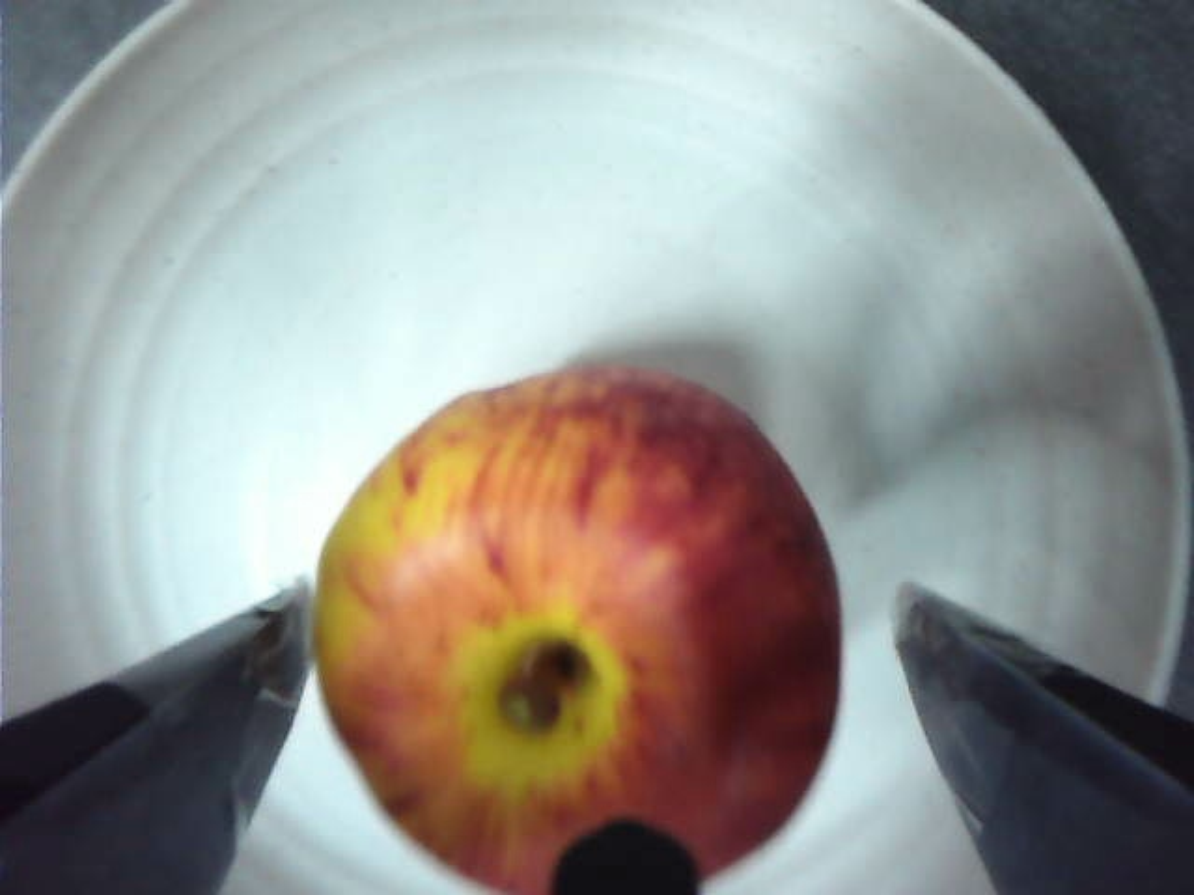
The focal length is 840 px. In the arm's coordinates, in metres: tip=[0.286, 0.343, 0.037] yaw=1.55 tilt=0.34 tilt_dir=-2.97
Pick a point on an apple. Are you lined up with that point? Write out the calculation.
Apple: at (577, 709)
Spot straight below the gripper: (611, 607)
Gap right in the image ≈ -0.002 m
Gap up in the image ≈ -0.003 m
Image right, in the arm's axes = (cos(yaw), sin(yaw)) = (cos(1.55), sin(1.55)) = (0.021, 1.000)
Image up, in the arm's axes = (-sin(yaw), cos(yaw)) = (-1.000, 0.021)
Move = gap right × image right + gap up × image up = -0.002 × (0.021, 1.000) + (-0.003) × (-1.000, 0.021) = (0.003, -0.002) m
Target = tip + move = (0.286, 0.343) + (0.003, -0.002) = (0.289, 0.341) m
Distance to move = √(0.003² + (-0.002)²) = 0.004 m
Lined up (within 0.02 m)? 0.004 < 0.02, so yes
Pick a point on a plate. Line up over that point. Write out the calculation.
Plate: at (280, 280)
Spot straight below the gripper: (611, 607)
Gap right in the image ≈ -0.065 m
Gap up in the image ≈ 0.055 m
Image right, in the arm's axes = (cos(yaw), sin(yaw)) = (cos(1.55), sin(1.55)) = (0.021, 1.000)
Image up, in the arm's axes = (-sin(yaw), cos(yaw)) = (-1.000, 0.021)
Move = gap right × image right + gap up × image up = -0.065 × (0.021, 1.000) + 0.055 × (-1.000, 0.021) = (-0.056, -0.064) m
Target = tip + move = (0.286, 0.343) + (-0.056, -0.064) = (0.230, 0.279) m
Distance to move = √((-0.056)² + (-0.064)²) = 0.085 m
Lined up to begin with (within 0.02 m)? 0.085 ≥ 0.02, so no
